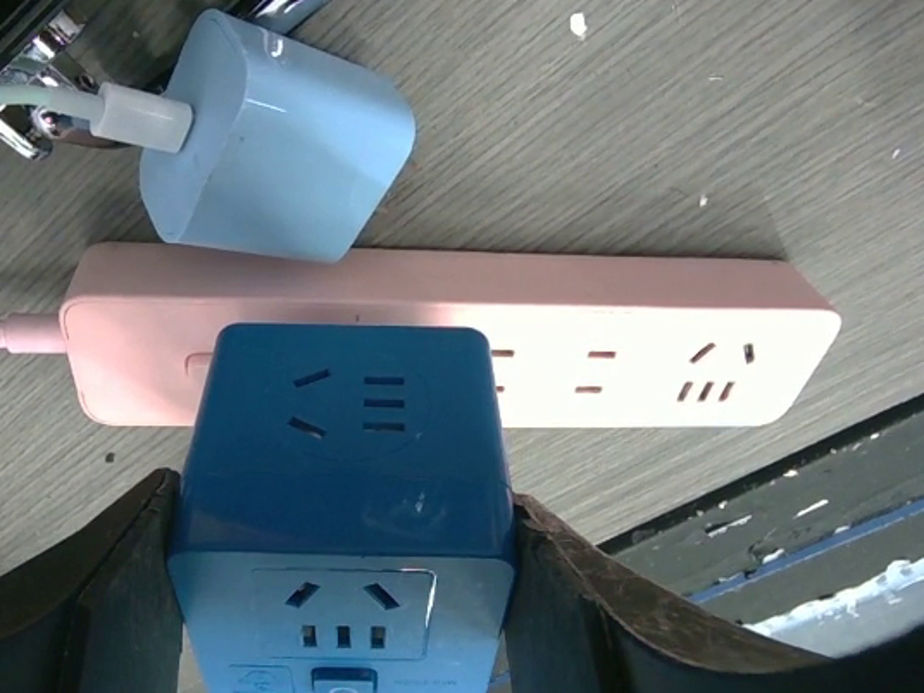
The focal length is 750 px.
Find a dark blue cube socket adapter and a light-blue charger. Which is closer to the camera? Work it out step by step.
Dark blue cube socket adapter: pixel (340, 561), depth ≈ 12.0 cm
Light-blue charger: pixel (269, 187), depth ≈ 14.7 cm
Compare the depths: 12.0 < 14.7
Closer to the camera: dark blue cube socket adapter
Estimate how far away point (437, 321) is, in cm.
18.6
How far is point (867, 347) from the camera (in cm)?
24.2
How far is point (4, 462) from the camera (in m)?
0.248
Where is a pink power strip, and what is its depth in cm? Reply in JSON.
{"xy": [640, 342], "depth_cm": 19.6}
